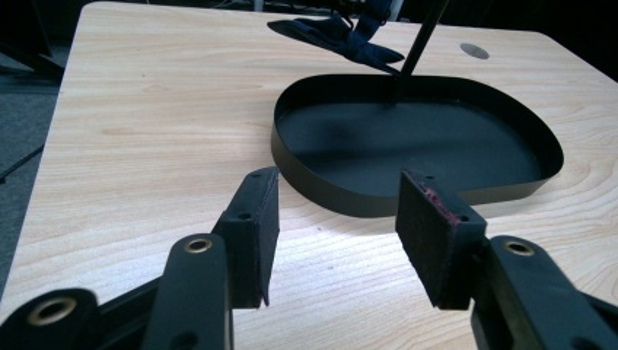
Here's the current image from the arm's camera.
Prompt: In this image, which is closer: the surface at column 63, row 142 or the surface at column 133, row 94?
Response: The surface at column 63, row 142

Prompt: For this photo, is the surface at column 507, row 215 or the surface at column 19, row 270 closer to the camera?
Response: The surface at column 19, row 270

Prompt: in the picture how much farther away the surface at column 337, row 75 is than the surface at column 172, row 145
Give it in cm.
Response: 5.7 centimetres

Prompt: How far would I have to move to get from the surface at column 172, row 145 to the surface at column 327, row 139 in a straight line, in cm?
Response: 13.4 centimetres

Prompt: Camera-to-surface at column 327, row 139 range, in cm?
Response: 29.7 centimetres

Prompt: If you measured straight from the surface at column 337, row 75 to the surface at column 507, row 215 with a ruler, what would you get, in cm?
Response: 20.6 centimetres

